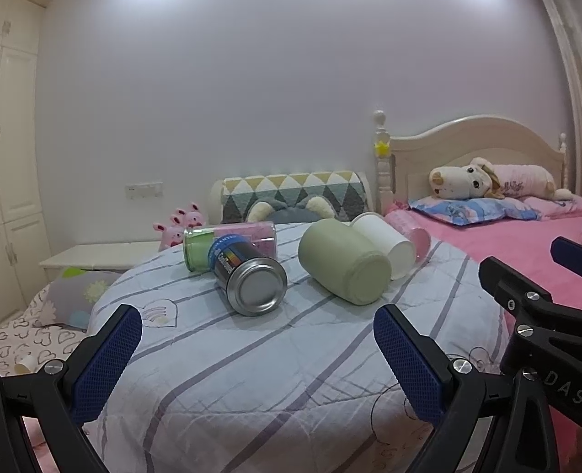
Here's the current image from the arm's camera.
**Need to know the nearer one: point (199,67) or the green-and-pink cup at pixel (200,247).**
The green-and-pink cup at pixel (200,247) is nearer the lens.

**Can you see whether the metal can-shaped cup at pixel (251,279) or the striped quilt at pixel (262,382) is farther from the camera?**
The metal can-shaped cup lies farther out.

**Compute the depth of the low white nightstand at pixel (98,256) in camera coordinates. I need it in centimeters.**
127.4 centimeters from the camera.

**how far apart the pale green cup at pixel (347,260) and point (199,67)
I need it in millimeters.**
About 1412 millimeters apart.

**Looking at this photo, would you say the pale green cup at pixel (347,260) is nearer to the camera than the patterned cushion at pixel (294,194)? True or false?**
True.

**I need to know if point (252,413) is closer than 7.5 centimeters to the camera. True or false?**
False.

